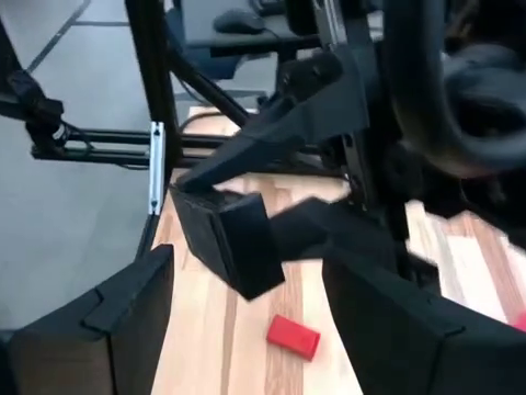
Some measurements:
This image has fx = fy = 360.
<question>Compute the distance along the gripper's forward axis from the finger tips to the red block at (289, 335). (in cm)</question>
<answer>26.7 centimetres.</answer>
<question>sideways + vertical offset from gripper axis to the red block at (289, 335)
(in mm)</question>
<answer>Right by 83 millimetres, then down by 266 millimetres.</answer>
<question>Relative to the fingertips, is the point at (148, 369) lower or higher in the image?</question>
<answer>Lower.</answer>
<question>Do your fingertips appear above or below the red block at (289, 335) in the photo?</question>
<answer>Above.</answer>
